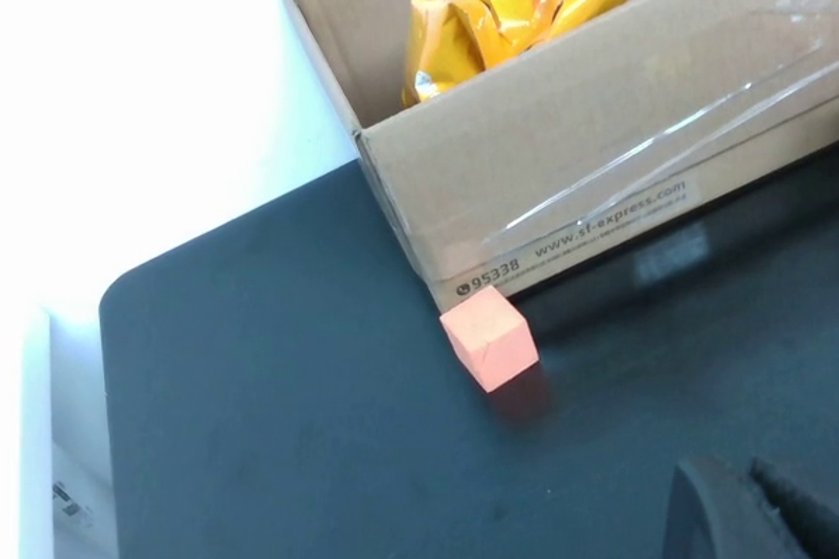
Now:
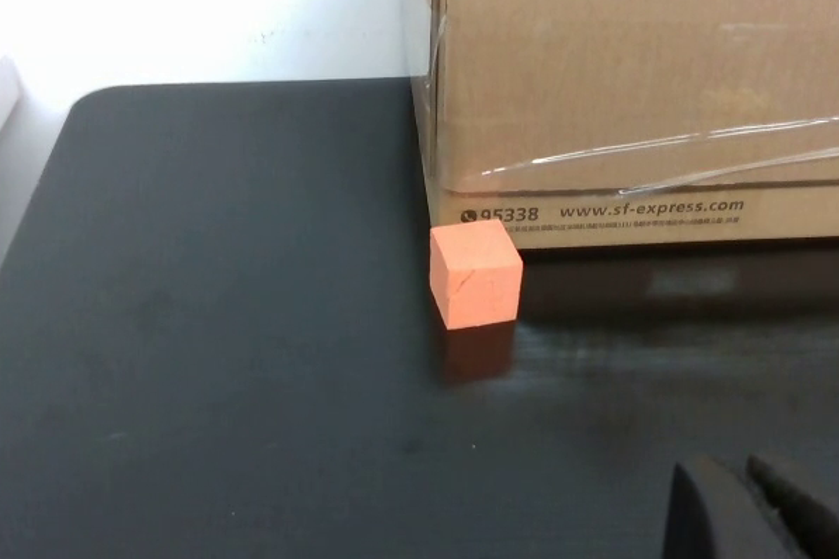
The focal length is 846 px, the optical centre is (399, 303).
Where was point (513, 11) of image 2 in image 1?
[430, 140]
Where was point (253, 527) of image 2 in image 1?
out of view
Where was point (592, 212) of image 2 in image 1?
[562, 242]
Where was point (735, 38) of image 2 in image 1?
[617, 78]
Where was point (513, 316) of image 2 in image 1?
[536, 358]
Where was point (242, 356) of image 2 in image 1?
[334, 487]
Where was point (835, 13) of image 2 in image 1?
[690, 23]
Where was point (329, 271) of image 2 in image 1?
[371, 379]
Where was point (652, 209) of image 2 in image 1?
[611, 219]
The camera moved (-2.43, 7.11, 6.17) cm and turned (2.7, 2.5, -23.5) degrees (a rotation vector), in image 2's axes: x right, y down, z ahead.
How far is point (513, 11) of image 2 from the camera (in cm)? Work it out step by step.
In image 1: (430, 140)
Lens distortion: small
Without the rotation = (430, 140) rotated by (-2.7, -2.5, 23.5) degrees = (448, 198)
Shift in y = 198 - 11 = 187 px
Pixels from centre = 198 - 303 = -105 px
Depth = (focal length * move down - pixels from centre * move ahead) / shift = (846 * 7.11 - (-105) * 6.17) / 187 = (6015.06 - (-647.85)) / 187 = 6662.91 / 187 = 35.6 cm
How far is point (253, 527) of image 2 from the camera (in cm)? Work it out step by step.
In image 1: out of view, so can't triangulate
Depth by eye ~ 32.7 cm
